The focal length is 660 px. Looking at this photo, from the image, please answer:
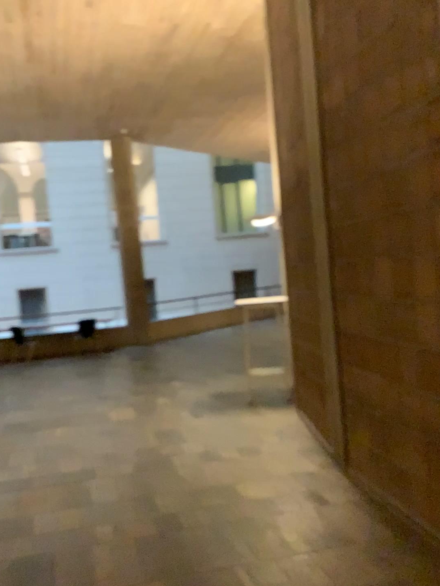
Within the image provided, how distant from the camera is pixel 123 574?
3.38 metres

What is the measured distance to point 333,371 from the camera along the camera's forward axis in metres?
4.88

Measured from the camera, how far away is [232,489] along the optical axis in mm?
4545

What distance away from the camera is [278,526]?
12.7 feet

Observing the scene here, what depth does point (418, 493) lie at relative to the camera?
11.9 ft

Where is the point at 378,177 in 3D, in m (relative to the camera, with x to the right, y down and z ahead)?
(0.91, -0.67, 3.81)

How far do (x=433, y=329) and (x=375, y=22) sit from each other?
173 centimetres

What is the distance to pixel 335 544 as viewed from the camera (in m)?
3.57

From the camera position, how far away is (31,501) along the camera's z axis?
456cm

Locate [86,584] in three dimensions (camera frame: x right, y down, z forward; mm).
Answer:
(-681, 1493, 3309)

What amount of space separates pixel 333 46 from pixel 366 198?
3.59 ft

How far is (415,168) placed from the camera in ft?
11.1

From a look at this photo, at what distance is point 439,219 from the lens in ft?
10.4

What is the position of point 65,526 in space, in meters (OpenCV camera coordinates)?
(-0.98, 1.48, 4.09)
